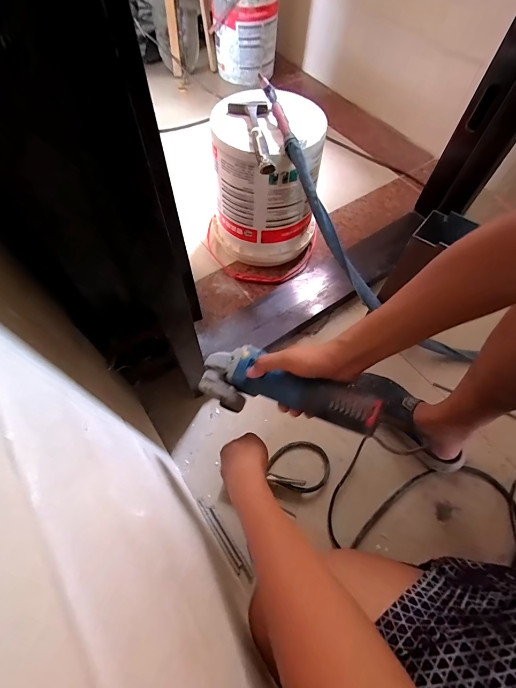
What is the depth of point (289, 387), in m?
0.430
